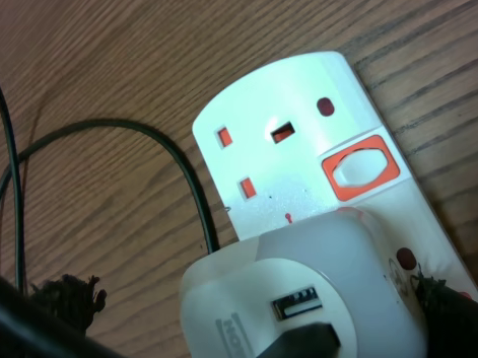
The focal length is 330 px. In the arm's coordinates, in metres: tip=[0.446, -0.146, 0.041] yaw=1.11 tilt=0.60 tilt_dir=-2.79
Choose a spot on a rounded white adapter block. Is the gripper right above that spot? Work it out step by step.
Rounded white adapter block: pixel (286, 282)
Going straight down, the gripper lands at: (253, 294)
Gap right in the image ≈ 0.013 m
Gap up in the image ≈ 0.008 m
Image right, in the arm's axes = (cos(yaw), sin(yaw)) = (cos(1.11), sin(1.11)) = (0.445, 0.896)
Image up, in the arm's axes = (-sin(yaw), cos(yaw)) = (-0.896, 0.445)
Move = gap right × image right + gap up × image up = 0.013 × (0.445, 0.896) + 0.008 × (-0.896, 0.445) = (-0.001, 0.015) m
Target = tip + move = (0.446, -0.146) + (-0.001, 0.015) = (0.445, -0.131) m
Length of the move = √((-0.001)² + 0.015²) = 0.015 m
Lined up (within 0.02 m)? 0.015 < 0.02, so yes
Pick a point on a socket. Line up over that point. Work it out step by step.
Socket: pixel (281, 159)
Going straight down, the gripper lands at: (253, 294)
Gap right in the image ≈ -0.003 m
Gap up in the image ≈ 0.039 m
Image right, in the arm's axes = (cos(yaw), sin(yaw)) = (cos(1.11), sin(1.11)) = (0.445, 0.896)
Image up, in the arm's axes = (-sin(yaw), cos(yaw)) = (-0.896, 0.445)
Move = gap right × image right + gap up × image up = -0.003 × (0.445, 0.896) + 0.039 × (-0.896, 0.445) = (-0.036, 0.015) m
Target = tip + move = (0.446, -0.146) + (-0.036, 0.015) = (0.410, -0.131) m
Length of the move = √((-0.036)² + 0.015²) = 0.039 m
Lined up before the move (within 0.02 m)? 0.039 ≥ 0.02, so no
